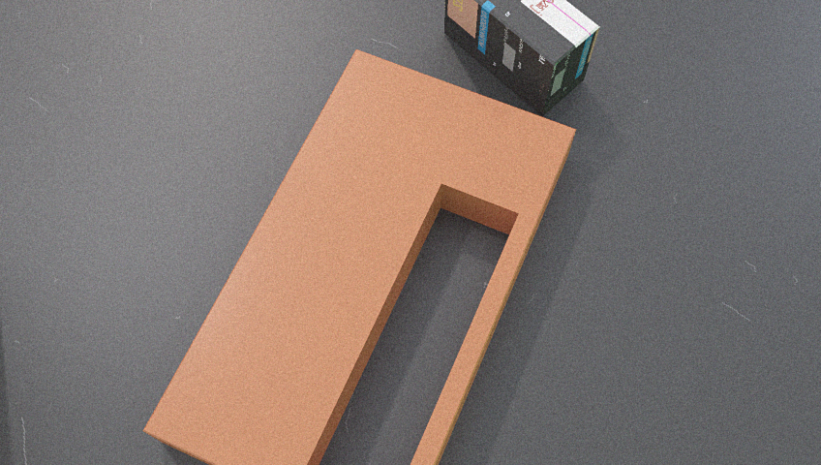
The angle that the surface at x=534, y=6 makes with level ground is 0°.
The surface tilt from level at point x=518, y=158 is 0°.
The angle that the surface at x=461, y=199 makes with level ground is 90°.
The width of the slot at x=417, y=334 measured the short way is 31 mm.
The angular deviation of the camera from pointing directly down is 23°.
